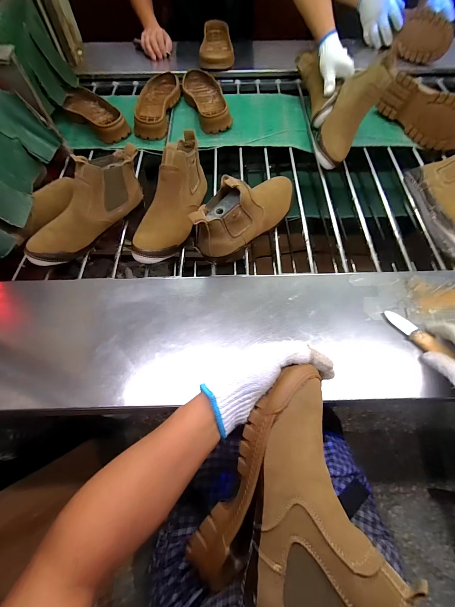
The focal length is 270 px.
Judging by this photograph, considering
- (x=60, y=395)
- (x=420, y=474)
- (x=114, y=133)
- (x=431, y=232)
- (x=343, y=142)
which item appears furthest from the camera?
(x=420, y=474)

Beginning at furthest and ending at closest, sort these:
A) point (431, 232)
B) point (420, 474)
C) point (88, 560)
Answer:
point (420, 474)
point (431, 232)
point (88, 560)

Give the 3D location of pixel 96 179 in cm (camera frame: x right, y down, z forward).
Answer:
(-25.7, -24.4, 53.1)

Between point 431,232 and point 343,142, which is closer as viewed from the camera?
point 431,232

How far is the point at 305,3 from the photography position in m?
0.754

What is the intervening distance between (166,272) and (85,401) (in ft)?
1.674

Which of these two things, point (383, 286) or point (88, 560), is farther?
point (383, 286)

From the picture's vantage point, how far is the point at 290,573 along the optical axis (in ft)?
0.871

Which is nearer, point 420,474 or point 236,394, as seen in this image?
point 236,394

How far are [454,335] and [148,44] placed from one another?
48.33 inches

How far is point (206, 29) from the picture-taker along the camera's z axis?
97.6cm

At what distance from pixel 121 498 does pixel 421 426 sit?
115.8 centimetres

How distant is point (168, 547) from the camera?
41.2 centimetres

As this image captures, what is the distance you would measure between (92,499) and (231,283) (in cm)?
37.1

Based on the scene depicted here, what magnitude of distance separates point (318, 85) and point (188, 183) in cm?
54.2

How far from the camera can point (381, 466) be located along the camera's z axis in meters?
0.978

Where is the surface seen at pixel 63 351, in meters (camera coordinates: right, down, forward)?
(-0.285, 0.083, 0.468)

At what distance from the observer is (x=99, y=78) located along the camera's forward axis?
92.1 centimetres

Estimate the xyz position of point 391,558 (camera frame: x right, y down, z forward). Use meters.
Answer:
(0.247, 0.384, 0.405)

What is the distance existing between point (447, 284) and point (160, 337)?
21.55 inches

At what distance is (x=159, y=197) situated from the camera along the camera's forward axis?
0.559 metres

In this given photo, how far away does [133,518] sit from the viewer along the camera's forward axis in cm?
27.1

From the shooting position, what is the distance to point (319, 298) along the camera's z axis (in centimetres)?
50.7
